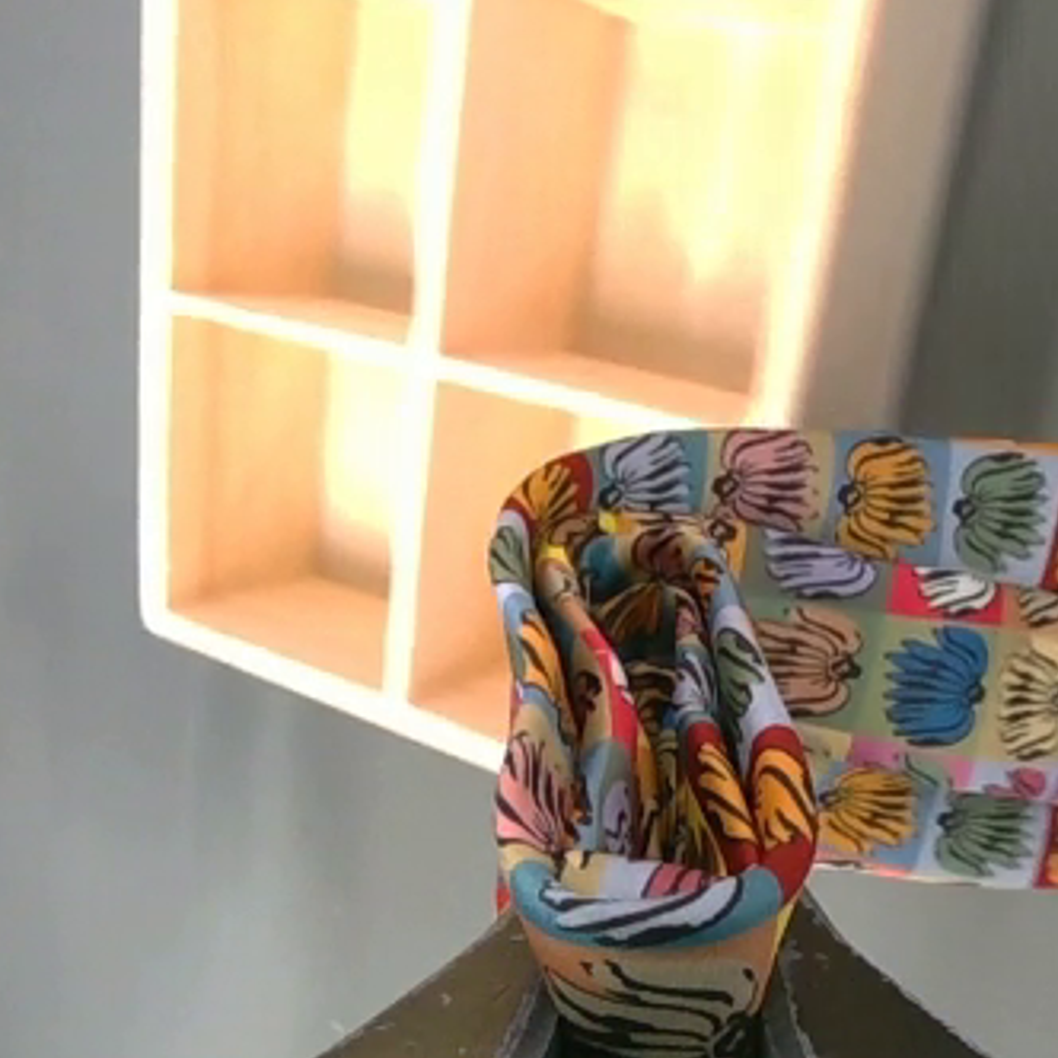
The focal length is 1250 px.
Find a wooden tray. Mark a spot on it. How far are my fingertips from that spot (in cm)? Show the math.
Where the fingertips would meet: at (669, 852), depth ~ 14.9 cm
Wooden tray: at (514, 186), depth ~ 25.1 cm
Forward = object depth - fingertip depth = 25.1 - 14.9 = 10.2 cm
Right of the fingertips ~ -3.4 cm
Down from the fingertips ~ -12.0 cm
Straight-line distance = sqrt(forward**2 + right**2 + down**2) = sqrt(10.2**2 + (-3.4)**2 + (-12.0)**2) = 16.1 cm
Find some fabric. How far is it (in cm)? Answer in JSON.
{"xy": [881, 654], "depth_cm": 17.5}
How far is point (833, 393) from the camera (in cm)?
22.6
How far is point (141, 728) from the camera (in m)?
0.399
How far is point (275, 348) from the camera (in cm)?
30.7
